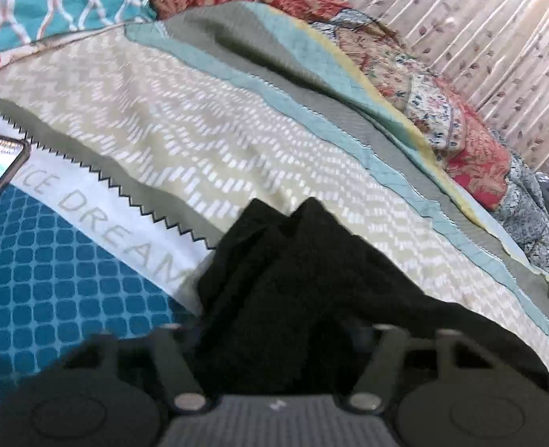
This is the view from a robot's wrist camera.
For this photo, is the spot at column 67, row 156 or the spot at column 485, row 308 closer to the camera? Answer: The spot at column 67, row 156.
For this photo, is the spot at column 183, row 295 or the spot at column 315, row 29 closer to the camera? Answer: The spot at column 183, row 295.
For this photo, is the spot at column 100, row 85 or the spot at column 181, row 245 closer to the camera? Answer: The spot at column 181, row 245.
